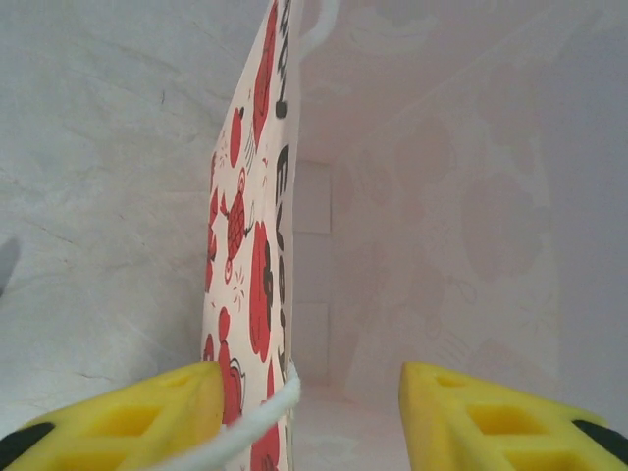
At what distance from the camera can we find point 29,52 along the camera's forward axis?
0.302 meters

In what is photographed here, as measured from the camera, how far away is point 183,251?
32.1 centimetres

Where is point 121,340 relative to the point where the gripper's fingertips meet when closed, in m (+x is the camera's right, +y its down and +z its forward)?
(-0.146, 0.045, 0.204)

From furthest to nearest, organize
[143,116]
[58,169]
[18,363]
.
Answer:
1. [143,116]
2. [58,169]
3. [18,363]

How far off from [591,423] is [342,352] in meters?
0.294

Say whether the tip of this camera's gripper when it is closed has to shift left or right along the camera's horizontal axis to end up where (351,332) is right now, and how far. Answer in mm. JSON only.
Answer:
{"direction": "right", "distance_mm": 38}

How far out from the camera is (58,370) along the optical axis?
281 millimetres

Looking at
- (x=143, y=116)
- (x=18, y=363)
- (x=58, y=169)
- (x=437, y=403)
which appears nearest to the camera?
(x=437, y=403)

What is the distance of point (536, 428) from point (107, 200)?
0.320 metres

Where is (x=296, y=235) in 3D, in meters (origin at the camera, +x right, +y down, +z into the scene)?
(-0.011, -0.002, 0.354)

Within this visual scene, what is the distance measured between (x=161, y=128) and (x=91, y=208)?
0.288ft

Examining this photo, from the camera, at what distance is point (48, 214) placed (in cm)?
29.2

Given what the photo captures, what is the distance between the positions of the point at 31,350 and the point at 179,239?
0.131 m

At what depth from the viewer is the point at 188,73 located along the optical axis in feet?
1.118

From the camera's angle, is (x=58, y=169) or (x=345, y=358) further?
(x=345, y=358)

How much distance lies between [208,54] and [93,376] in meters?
0.287

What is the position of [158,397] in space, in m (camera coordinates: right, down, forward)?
(-0.028, 0.030, 0.072)

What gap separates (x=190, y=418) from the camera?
0.070 meters

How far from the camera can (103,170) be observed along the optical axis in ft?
1.012

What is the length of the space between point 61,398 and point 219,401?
26.0 cm

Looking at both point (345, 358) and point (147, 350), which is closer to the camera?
point (147, 350)

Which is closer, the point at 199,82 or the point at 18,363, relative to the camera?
the point at 18,363

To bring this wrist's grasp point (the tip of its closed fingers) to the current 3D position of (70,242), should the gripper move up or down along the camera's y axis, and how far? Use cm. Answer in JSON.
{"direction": "up", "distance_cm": 3.0}

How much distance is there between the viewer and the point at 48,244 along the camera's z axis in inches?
11.38

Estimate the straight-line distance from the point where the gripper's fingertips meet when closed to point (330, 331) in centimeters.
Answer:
26.6

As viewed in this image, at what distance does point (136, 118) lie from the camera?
1.056 feet

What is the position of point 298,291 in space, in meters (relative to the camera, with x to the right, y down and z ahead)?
(-0.009, 0.050, 0.348)
